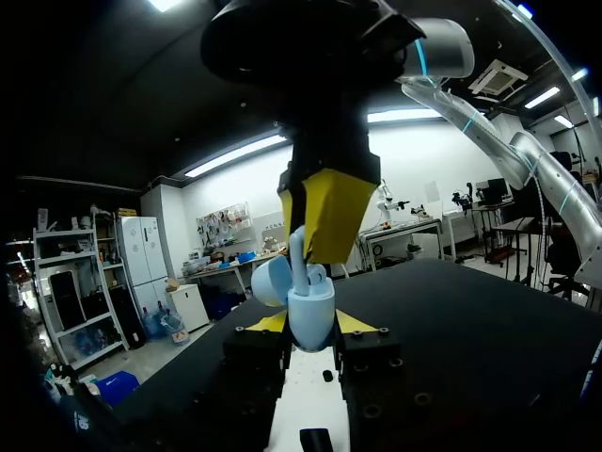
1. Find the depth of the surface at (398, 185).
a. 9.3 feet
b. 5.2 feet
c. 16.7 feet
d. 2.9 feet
a. 9.3 feet
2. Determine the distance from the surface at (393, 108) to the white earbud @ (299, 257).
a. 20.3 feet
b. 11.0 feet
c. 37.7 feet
b. 11.0 feet
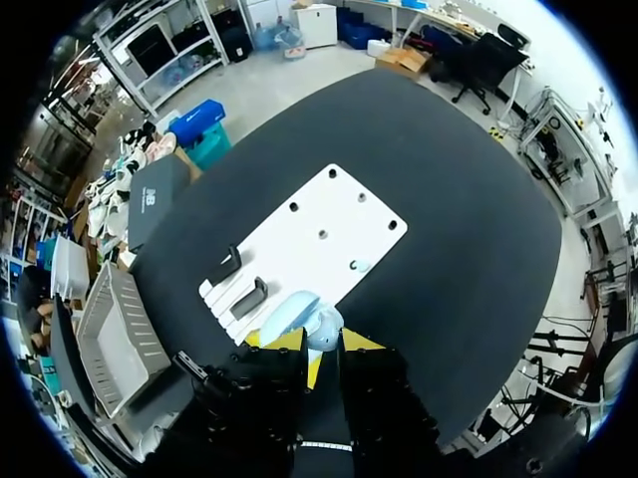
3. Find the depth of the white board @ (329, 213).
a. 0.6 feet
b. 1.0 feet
b. 1.0 feet
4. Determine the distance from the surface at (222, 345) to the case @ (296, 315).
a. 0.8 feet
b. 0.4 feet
a. 0.8 feet
